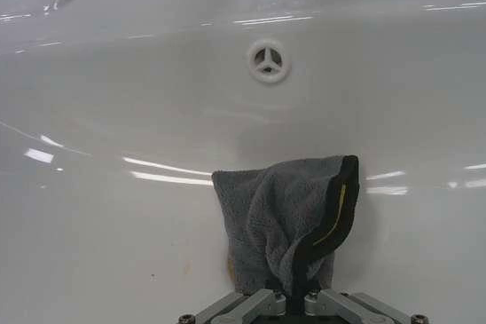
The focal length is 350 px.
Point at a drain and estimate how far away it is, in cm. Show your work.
Pixel: (269, 61)
Opposite edges: (268, 39), (268, 82)
Apparent size = 82 − 39 = 43 px
Actual size ≈ 2.5 cm
Depth = focal length × actual size ÷ apparent size = 350 × 2.5 ÷ 43 = 20.3 cm
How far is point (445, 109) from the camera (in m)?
0.201
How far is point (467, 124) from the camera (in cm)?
20.3
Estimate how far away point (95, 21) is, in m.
0.240
